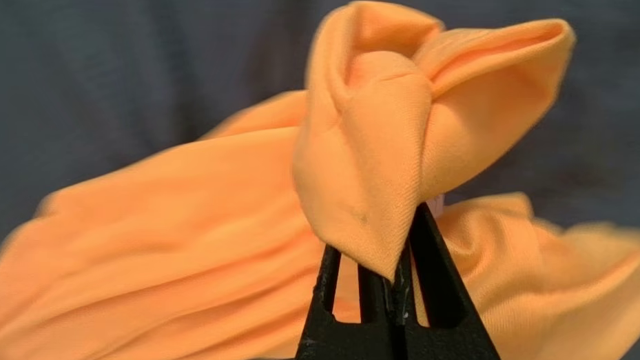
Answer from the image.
- what is distance of the surface at (568, 184) to the camera
Round it.
- About 0.26 meters.
- what is distance of the surface at (28, 62) to the camera
Round it.
- About 0.38 meters.
- what is distance of the surface at (118, 3) to the camera
Round it.
- About 0.34 meters.
- what is distance of the surface at (603, 31) to the camera
Round it.
- About 0.24 meters.
- what is distance of the surface at (235, 316) to the camera
Round it.
- About 0.26 meters.
